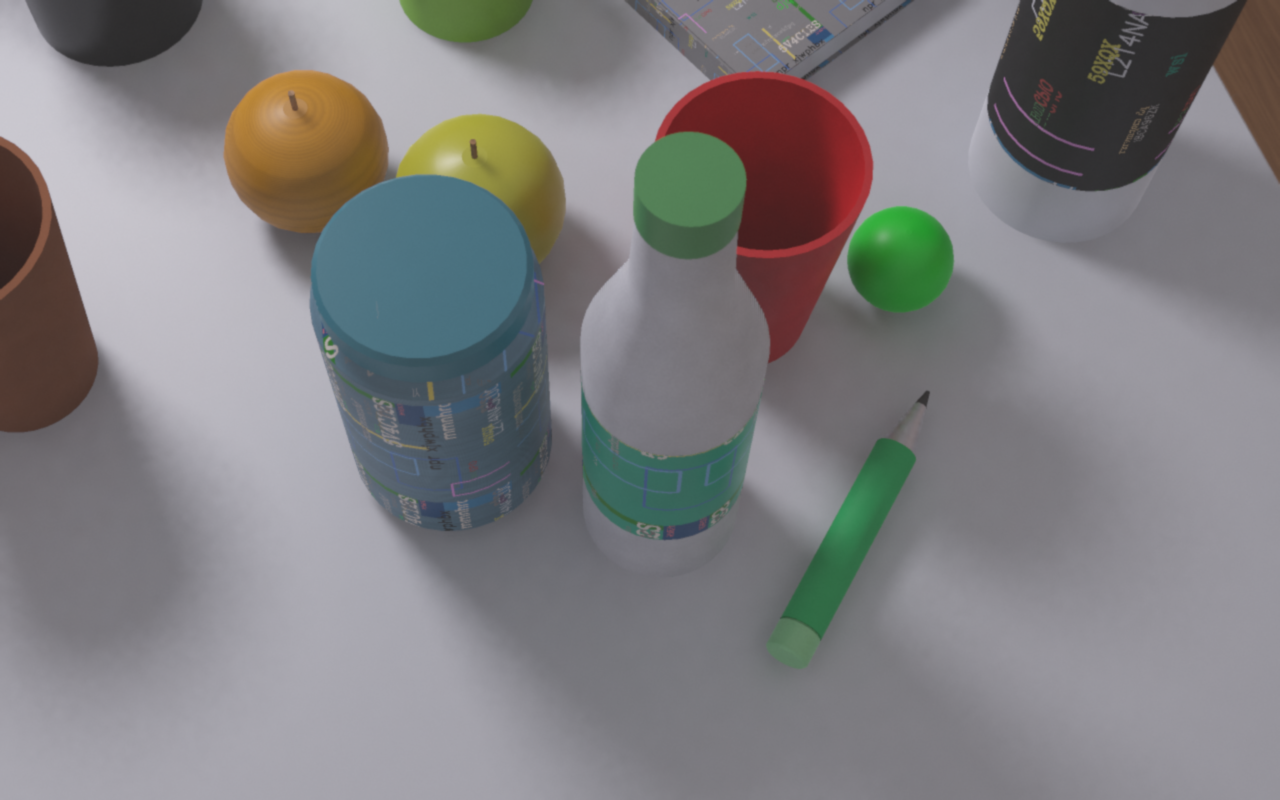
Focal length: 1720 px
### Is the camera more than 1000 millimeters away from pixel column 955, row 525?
no

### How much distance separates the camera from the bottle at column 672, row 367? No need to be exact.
~512 millimeters

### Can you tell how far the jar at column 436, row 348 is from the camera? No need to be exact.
~536 millimeters

